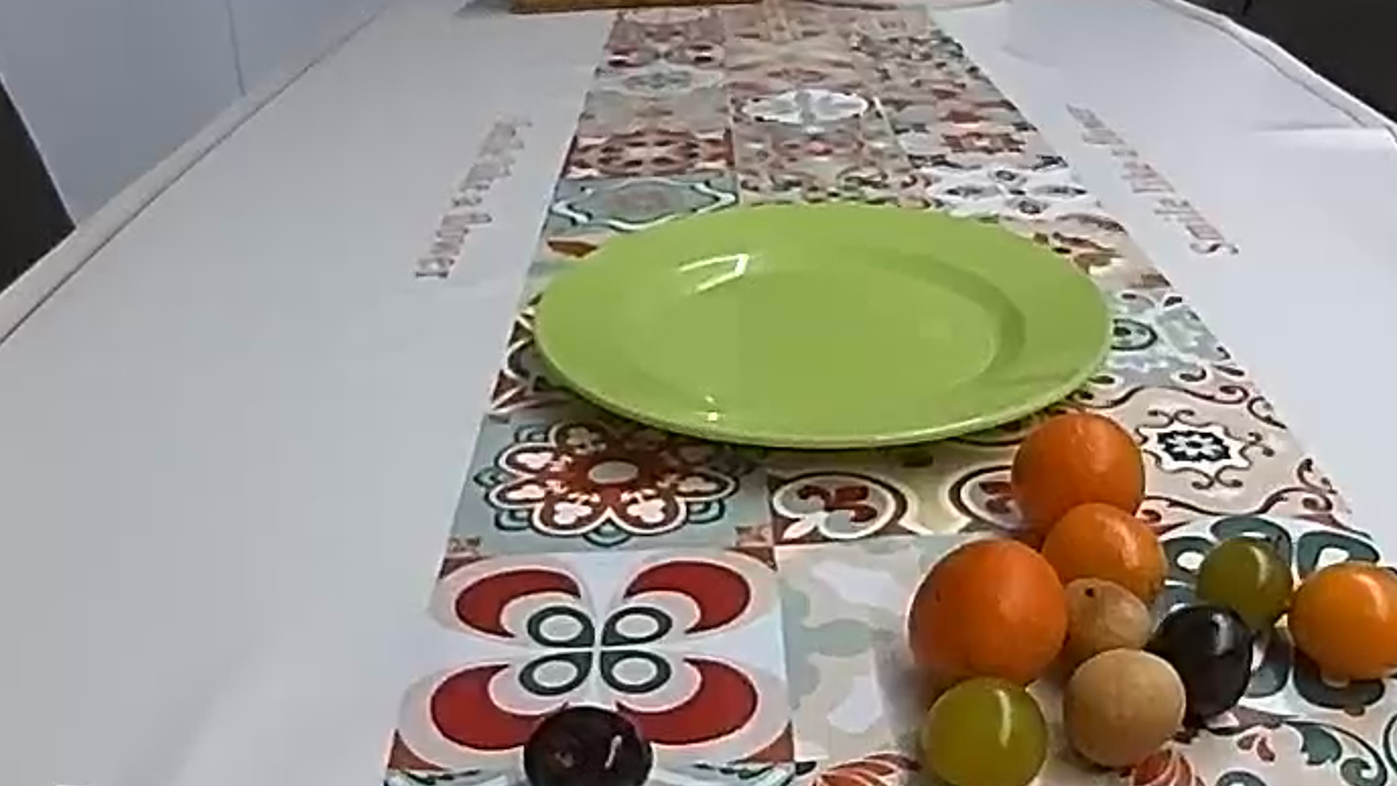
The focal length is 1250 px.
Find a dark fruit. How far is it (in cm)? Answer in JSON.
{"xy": [585, 758], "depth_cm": 27.2}
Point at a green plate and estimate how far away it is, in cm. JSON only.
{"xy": [811, 328], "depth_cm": 49.2}
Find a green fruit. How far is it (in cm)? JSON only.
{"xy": [979, 740], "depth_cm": 26.9}
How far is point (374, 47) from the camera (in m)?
1.118
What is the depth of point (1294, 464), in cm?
39.2
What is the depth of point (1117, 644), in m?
0.291
